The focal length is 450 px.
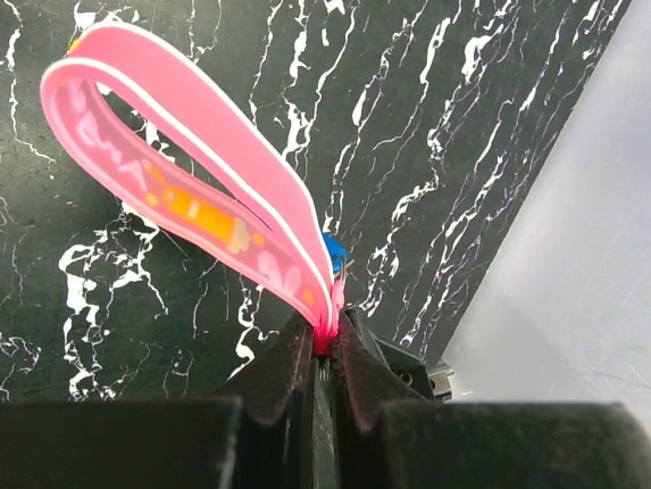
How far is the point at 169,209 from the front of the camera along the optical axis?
0.11 m

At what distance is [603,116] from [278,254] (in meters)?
0.61

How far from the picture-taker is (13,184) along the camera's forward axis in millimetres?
235

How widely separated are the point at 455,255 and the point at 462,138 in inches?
6.51

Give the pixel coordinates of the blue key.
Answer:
(334, 253)

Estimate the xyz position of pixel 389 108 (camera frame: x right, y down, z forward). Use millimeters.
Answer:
(53, -112, 370)

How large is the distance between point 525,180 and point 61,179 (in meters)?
0.52

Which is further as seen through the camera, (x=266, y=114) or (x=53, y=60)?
(x=266, y=114)

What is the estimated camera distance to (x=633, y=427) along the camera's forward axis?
3.4 cm

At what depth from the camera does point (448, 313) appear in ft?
2.07

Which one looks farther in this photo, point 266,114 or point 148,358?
point 148,358

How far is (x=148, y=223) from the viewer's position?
292 millimetres

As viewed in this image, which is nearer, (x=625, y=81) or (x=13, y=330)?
(x=13, y=330)

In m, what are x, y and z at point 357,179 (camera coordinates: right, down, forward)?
(0.028, -0.056, 0.388)

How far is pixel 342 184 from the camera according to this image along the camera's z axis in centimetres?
38.0

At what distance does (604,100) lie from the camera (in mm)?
572

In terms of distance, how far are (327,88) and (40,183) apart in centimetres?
19.4

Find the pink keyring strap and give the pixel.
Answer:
(189, 174)

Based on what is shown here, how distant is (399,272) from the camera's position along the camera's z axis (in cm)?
50.0
